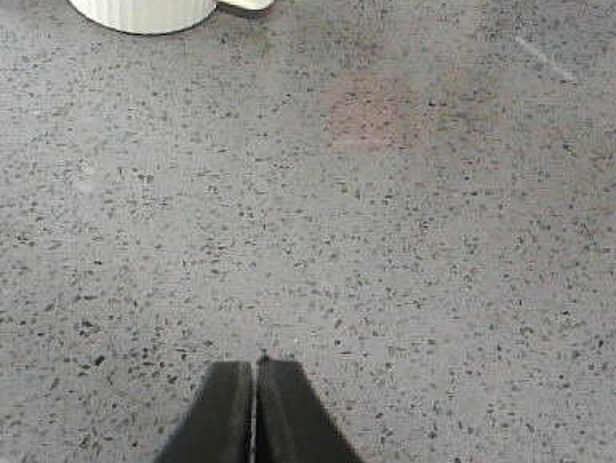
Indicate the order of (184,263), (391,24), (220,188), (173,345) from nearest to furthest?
(173,345), (184,263), (220,188), (391,24)

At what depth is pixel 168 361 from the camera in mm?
249

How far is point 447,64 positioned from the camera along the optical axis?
1.230 ft

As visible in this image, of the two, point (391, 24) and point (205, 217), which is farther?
point (391, 24)

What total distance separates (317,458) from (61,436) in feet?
0.541

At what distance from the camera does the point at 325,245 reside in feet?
0.953

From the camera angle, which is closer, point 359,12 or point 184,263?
point 184,263

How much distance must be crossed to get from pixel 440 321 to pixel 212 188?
0.322 feet

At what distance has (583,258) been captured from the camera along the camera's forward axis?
0.307m

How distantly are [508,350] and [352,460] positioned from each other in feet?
0.647

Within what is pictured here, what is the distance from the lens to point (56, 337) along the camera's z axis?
0.248 meters

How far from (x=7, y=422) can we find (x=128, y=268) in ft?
0.214

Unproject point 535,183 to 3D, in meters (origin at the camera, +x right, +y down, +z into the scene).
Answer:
(0.092, -0.020, 0.331)

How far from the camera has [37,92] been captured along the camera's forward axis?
0.319 metres

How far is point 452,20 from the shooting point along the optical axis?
40.0cm

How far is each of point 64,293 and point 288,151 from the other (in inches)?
4.31

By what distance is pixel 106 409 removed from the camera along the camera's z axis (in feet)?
0.774

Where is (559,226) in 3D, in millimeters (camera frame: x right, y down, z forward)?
(97, -2, 316)

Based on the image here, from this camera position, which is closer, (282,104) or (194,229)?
(194,229)

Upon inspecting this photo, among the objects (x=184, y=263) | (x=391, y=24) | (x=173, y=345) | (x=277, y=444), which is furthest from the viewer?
(x=391, y=24)

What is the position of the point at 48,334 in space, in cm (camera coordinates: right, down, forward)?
(-8.3, 3.3, 24.9)

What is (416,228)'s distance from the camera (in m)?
0.303

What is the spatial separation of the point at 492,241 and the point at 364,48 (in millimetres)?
120
